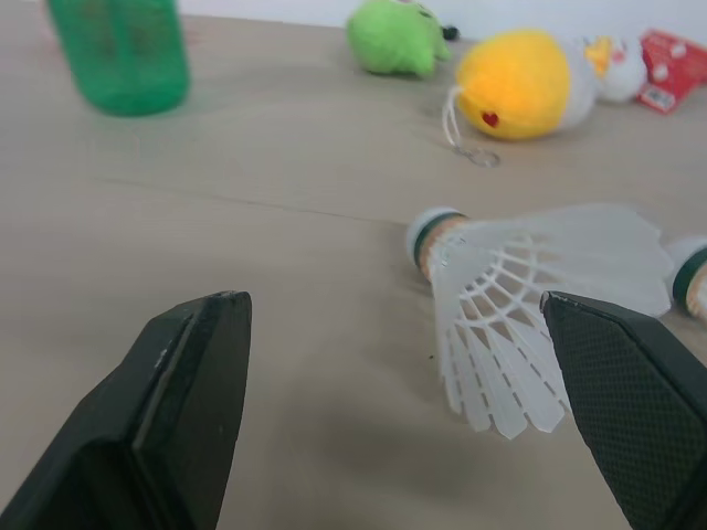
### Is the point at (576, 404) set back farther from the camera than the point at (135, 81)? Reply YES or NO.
NO

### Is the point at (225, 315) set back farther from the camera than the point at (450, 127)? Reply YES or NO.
NO

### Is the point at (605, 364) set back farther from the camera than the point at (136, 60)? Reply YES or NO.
NO

